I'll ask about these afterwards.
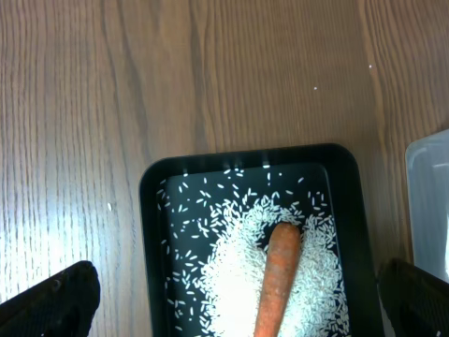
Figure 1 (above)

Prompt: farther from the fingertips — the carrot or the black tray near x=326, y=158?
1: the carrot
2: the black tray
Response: 2

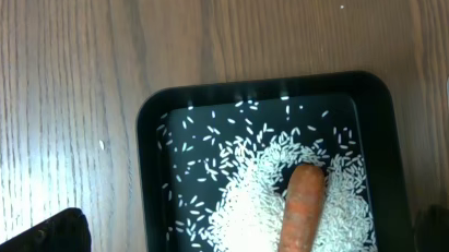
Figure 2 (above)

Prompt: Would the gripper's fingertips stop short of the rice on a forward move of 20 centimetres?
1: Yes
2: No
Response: 2

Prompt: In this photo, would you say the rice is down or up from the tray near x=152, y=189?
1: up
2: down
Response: 2

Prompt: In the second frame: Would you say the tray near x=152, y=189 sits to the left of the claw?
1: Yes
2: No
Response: 1

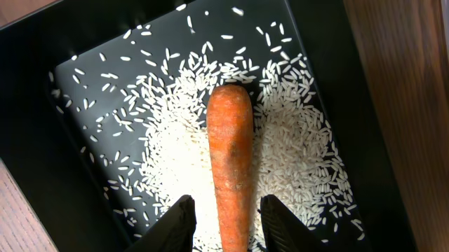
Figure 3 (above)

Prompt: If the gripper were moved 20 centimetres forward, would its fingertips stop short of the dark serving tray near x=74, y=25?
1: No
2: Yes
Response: 1

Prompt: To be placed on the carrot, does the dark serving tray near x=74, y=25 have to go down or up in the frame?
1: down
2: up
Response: 1

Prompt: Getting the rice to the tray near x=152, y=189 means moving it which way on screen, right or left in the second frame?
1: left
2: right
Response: 1

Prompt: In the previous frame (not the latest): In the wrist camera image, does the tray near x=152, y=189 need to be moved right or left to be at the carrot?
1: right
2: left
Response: 1

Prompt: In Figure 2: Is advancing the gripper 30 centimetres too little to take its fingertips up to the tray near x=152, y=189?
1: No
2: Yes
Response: 1

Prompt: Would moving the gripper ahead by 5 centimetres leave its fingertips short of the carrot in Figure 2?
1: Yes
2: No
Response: 1

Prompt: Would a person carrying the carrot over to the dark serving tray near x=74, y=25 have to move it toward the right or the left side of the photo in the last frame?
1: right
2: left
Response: 2

